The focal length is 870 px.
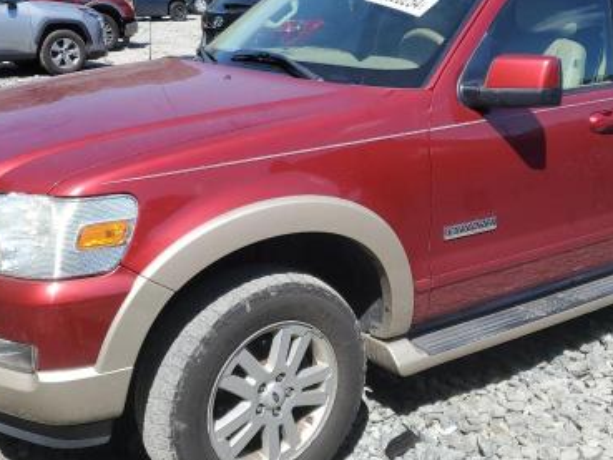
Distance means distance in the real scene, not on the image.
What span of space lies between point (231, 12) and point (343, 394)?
7.53 m

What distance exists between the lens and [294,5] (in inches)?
156

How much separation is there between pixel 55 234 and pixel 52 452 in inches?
49.1

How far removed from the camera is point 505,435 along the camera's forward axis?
349 cm

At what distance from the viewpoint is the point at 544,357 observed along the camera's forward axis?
4.11 meters

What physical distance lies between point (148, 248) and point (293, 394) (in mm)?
766

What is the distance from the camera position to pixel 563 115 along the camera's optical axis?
136 inches

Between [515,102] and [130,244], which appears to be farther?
[515,102]

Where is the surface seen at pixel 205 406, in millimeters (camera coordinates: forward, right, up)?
(2758, -316, -551)

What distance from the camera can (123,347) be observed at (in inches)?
102

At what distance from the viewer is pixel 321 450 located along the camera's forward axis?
3.09m

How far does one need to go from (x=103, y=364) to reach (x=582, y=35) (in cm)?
239

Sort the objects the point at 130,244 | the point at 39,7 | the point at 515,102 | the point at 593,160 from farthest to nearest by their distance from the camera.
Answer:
the point at 39,7, the point at 593,160, the point at 515,102, the point at 130,244

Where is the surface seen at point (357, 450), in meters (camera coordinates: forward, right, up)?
(3.40, 0.20, -0.86)

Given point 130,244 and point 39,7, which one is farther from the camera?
point 39,7

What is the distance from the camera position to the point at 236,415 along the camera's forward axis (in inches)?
113

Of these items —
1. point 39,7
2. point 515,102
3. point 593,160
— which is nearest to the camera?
point 515,102

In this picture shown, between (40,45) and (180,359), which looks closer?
(180,359)

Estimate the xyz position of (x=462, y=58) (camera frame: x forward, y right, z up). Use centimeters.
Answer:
(320, 58, 64)

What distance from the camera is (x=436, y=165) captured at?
3.11 meters

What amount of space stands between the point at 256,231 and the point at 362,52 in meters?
1.07

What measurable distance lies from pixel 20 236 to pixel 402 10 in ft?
5.77

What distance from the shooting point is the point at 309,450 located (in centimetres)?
307
